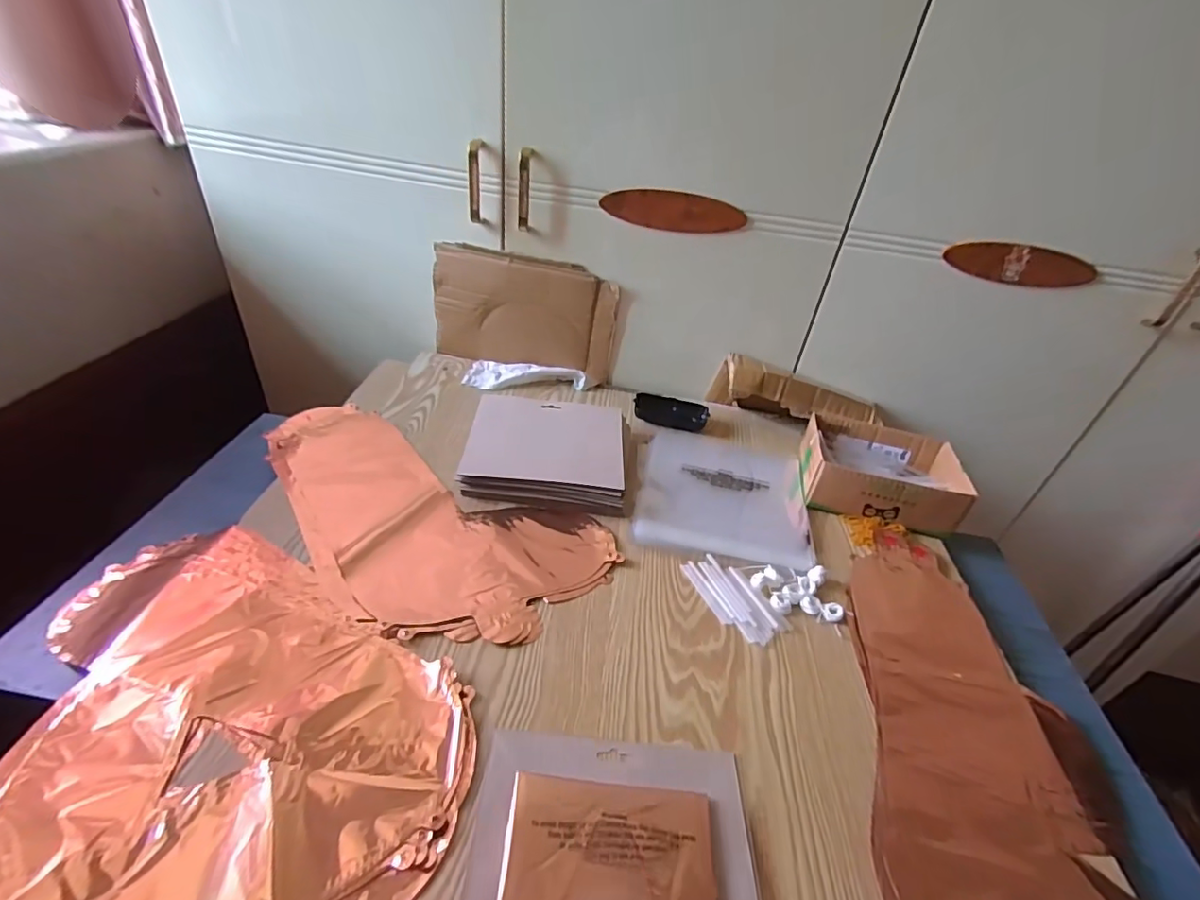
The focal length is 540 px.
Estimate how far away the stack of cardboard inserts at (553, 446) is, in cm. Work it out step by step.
Edges: (465, 443), (627, 462)
Real span ≈ 20.7 cm
Apparent span = √((627 - 465)² + (462 - 443)²) = 163 px
Depth = focal length × real span / apparent span = 540 × 20.7 / 163 = 68.6 cm
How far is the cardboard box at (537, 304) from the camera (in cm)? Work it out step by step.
Edges: (433, 295), (616, 329)
Real span ≈ 28.2 cm
Apparent span = √((616 - 433)² + (329 - 295)²) = 186 px
Depth = focal length × real span / apparent span = 540 × 28.2 / 186 = 81.9 cm
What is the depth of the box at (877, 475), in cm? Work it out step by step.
Edges: (798, 455), (977, 496)
Real span ≈ 23.7 cm
Apparent span = √((977 - 798)² + (496 - 455)²) = 184 px
Depth = focal length × real span / apparent span = 540 × 23.7 / 184 = 69.6 cm
